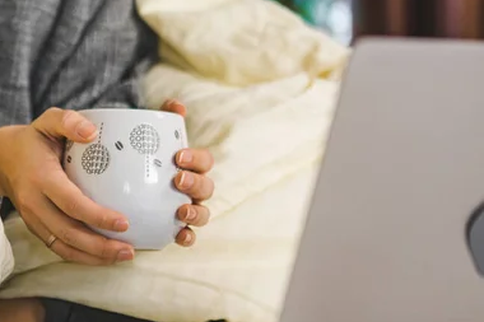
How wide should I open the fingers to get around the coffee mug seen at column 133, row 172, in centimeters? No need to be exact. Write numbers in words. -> ten centimetres
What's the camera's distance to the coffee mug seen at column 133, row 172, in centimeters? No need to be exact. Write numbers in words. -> one hundred two centimetres
